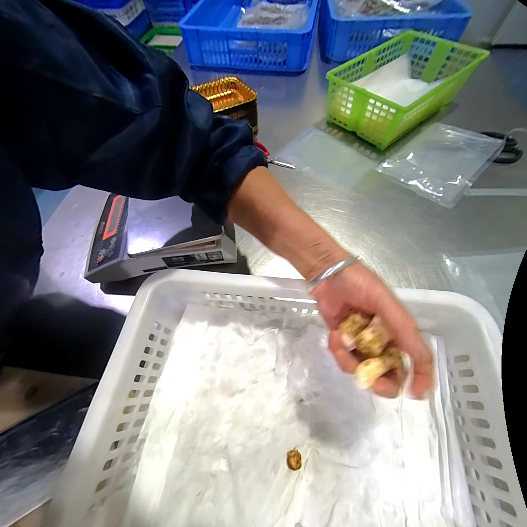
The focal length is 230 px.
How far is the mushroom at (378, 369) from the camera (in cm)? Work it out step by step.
Opposite edges: (356, 380), (400, 353)
True span ≈ 4.4 cm
Apparent span = √((400 − 356)² + (380 − 353)²) = 52 px
Distance = focal length × true span ÷ apparent span = 230 × 4.4 ÷ 52 = 19.5 cm
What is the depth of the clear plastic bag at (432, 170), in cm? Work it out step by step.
Opposite edges: (377, 169), (502, 143)
True span ≈ 29.3 cm
Apparent span = √((502 − 377)² + (169 − 143)²) = 128 px
Distance = focal length × true span ÷ apparent span = 230 × 29.3 ÷ 128 = 52.6 cm
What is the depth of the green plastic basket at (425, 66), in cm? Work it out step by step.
Opposite edges: (327, 120), (488, 51)
True span ≈ 45.0 cm
Apparent span = √((488 − 327)² + (120 − 51)²) = 175 px
Distance = focal length × true span ÷ apparent span = 230 × 45.0 ÷ 175 = 59.1 cm
